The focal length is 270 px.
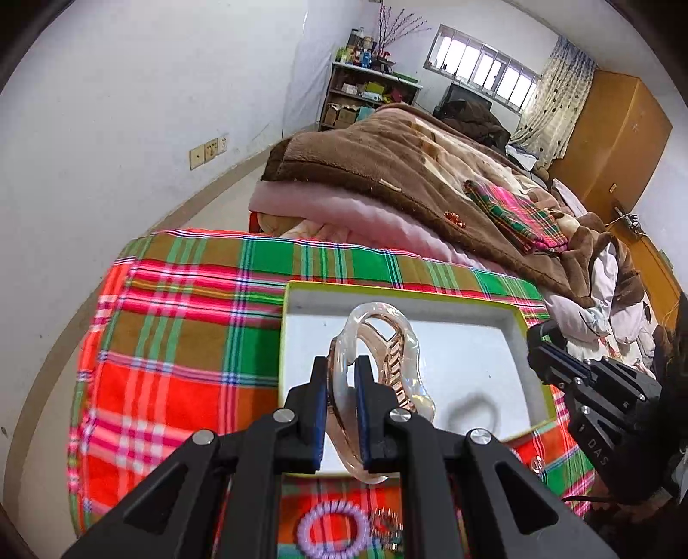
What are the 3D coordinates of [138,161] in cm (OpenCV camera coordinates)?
(-64.4, -43.0, 58.1)

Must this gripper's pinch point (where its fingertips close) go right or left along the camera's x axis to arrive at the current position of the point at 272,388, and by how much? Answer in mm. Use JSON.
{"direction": "left", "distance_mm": 52}

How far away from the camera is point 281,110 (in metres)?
1.282

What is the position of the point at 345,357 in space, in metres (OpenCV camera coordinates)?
(0.002, 0.027, 0.111)

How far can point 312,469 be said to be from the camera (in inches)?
2.60

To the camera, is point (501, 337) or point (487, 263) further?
point (487, 263)

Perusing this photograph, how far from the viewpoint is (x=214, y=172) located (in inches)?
40.47

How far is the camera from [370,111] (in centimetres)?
177.2

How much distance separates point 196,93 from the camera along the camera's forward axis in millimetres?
644

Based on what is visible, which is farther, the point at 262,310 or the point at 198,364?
the point at 262,310

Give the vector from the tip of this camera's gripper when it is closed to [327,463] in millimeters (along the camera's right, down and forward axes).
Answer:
(-9, 86, 33)

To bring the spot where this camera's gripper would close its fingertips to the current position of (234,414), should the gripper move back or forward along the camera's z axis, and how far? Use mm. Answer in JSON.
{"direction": "forward", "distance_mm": 41}

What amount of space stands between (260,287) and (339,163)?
0.281 metres

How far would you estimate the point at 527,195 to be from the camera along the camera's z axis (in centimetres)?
93.0

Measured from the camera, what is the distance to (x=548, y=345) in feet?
0.501

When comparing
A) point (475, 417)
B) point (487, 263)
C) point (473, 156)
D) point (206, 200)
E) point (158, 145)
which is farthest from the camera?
point (206, 200)

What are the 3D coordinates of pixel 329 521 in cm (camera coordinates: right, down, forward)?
(-0.7, 16.1, 13.8)

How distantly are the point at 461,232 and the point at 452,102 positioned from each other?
6.666ft

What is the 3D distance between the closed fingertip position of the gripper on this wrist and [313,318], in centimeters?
11.4

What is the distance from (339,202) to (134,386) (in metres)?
0.374

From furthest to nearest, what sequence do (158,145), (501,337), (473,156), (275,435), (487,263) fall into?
(473,156)
(158,145)
(487,263)
(501,337)
(275,435)

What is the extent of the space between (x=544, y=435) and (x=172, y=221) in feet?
4.061

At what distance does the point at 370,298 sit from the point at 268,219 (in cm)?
31.8

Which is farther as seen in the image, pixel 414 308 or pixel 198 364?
pixel 414 308

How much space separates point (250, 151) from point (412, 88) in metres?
1.414

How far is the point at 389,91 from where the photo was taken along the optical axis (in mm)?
1692

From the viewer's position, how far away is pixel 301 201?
1.369 ft
